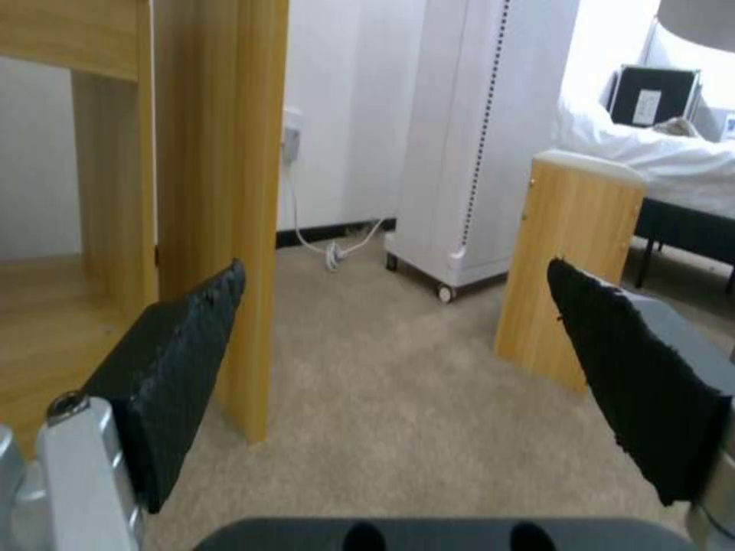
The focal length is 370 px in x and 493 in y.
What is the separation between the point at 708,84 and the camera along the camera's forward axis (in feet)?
14.291

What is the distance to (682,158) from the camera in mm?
1775

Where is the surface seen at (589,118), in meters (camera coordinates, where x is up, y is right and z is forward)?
(0.603, 1.105, 1.852)

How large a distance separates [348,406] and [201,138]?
44.9 cm

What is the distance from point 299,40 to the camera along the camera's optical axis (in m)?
1.253

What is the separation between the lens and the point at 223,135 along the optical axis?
559 millimetres

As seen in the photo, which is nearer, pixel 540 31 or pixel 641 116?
pixel 540 31

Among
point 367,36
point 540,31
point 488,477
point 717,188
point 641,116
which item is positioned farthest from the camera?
point 641,116

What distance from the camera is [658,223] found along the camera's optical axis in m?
2.001

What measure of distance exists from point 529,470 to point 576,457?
0.402 ft

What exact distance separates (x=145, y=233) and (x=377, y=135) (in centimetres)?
121.8

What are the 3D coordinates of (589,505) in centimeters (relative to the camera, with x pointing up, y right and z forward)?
(-29.3, 37.6, 63.1)

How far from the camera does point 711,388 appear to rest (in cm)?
7.1

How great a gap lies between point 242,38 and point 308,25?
86.8cm

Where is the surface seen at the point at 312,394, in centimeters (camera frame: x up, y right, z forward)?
(-17.5, -11.3, 74.1)

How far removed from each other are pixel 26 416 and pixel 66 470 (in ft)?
2.055

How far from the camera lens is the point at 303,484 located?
565 mm

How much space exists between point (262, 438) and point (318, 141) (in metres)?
0.995

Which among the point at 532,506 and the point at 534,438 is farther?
the point at 534,438

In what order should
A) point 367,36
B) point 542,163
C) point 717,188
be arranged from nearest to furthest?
point 542,163
point 367,36
point 717,188

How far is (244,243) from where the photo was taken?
551 mm

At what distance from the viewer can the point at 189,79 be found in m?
0.616

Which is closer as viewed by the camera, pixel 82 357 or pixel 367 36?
pixel 82 357
